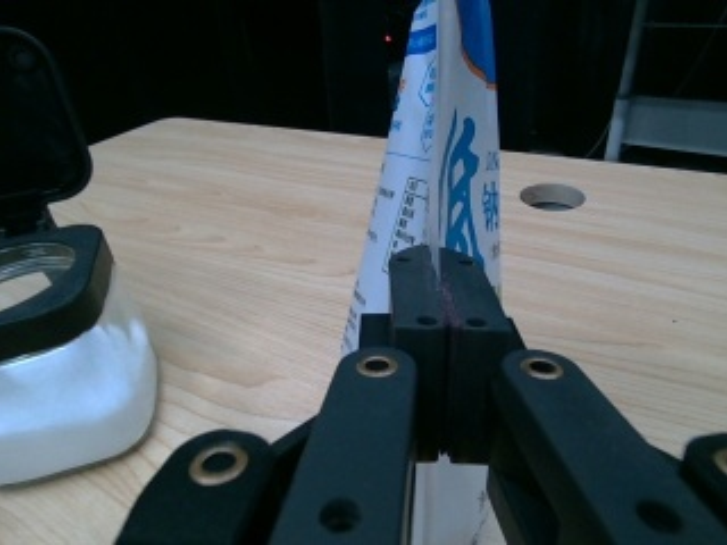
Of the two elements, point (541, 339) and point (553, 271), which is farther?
point (553, 271)

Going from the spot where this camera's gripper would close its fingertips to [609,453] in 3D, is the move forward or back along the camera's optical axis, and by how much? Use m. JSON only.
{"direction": "back", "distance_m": 0.057}

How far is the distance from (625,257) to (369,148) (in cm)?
28.7

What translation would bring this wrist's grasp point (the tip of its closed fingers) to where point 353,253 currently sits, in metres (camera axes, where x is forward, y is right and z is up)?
(0.228, -0.021, 0.020)

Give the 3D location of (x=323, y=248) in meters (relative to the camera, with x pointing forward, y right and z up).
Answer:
(0.351, -0.027, 0.017)

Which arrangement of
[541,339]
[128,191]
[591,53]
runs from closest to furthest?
1. [541,339]
2. [128,191]
3. [591,53]

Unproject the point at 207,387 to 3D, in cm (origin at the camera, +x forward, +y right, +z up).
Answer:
(25.0, -7.7, -5.7)

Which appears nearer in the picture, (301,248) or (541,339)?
(541,339)

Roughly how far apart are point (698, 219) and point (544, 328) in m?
0.167

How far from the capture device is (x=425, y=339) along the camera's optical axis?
79 millimetres

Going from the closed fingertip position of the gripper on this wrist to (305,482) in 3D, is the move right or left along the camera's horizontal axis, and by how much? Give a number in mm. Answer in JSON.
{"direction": "left", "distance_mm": 21}

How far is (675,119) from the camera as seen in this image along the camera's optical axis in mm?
1336

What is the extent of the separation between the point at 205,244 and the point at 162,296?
6.6cm

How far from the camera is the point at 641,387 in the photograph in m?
0.217

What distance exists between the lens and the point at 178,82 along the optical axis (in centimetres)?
144.9

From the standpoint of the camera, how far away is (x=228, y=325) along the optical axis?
0.948 ft

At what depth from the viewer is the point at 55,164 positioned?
0.754 feet

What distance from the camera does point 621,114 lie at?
139.1 centimetres

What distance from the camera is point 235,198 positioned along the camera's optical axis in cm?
44.0

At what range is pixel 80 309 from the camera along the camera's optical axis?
18.3 centimetres

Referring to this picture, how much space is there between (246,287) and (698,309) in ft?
0.862

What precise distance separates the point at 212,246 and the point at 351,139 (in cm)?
23.0

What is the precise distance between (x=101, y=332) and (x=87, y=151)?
9.0cm

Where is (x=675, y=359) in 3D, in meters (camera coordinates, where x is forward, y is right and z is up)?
(0.227, 0.149, -0.042)

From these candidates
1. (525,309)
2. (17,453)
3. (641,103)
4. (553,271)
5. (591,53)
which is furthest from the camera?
(591,53)

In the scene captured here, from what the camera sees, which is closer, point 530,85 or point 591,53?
point 530,85

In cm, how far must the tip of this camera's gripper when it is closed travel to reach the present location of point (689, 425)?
15.9
